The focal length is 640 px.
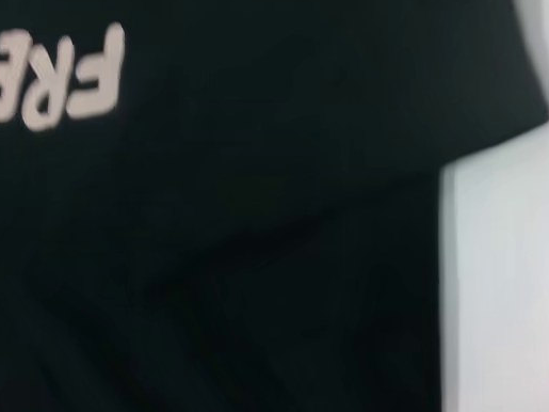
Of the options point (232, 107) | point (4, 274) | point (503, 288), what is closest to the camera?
point (503, 288)

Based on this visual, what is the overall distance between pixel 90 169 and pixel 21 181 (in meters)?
0.048

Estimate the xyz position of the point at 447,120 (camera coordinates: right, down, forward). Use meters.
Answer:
(0.060, -0.030, 0.229)

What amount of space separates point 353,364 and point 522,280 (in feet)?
0.210

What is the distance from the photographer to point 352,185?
0.792ft

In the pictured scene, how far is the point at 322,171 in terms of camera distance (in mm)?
248

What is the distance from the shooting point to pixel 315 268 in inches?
9.61

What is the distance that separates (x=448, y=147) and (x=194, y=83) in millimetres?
122

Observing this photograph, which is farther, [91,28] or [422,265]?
[91,28]

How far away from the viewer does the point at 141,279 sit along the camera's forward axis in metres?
0.282

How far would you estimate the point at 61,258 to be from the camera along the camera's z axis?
1.014 ft

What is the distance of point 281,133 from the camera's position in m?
0.261

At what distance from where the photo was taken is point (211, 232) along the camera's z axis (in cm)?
26.9

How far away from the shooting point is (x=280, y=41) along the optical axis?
0.272 meters

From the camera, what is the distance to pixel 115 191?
30.1 centimetres

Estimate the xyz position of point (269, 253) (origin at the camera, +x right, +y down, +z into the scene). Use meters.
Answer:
(-0.002, 0.019, 0.254)

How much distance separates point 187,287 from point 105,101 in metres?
0.110

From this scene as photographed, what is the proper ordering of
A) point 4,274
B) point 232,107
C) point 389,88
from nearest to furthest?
point 389,88 < point 232,107 < point 4,274

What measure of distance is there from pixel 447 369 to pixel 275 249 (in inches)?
3.02

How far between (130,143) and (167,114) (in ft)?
0.079

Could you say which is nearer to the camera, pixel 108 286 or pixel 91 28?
pixel 108 286

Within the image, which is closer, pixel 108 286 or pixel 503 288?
pixel 503 288

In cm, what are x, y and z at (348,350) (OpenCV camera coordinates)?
(2.6, 5.2, 23.3)
